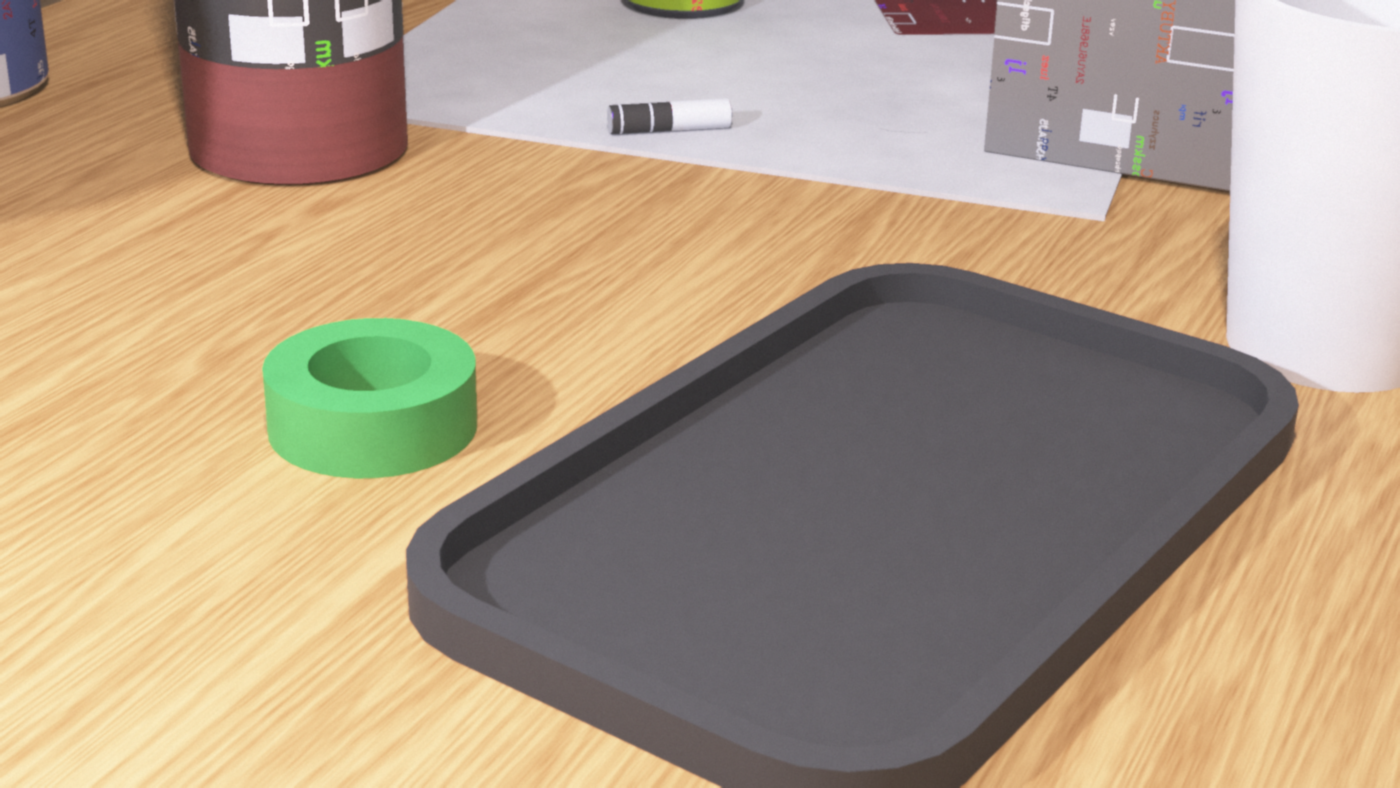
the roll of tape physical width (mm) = 53
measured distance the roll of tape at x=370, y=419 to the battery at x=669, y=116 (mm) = 258
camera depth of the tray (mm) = 500
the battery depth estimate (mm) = 738
